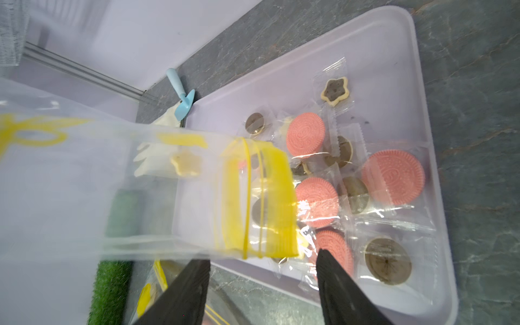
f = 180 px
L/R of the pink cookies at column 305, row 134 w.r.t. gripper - right
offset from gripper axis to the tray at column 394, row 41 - 0.127 meters right, 0.103 meters up
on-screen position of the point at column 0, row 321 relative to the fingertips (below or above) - below
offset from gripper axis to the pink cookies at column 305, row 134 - 0.047 meters right, 0.021 meters up
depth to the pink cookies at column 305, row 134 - 0.198 meters
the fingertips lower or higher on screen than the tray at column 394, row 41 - lower
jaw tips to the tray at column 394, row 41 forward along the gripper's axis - 0.142 meters
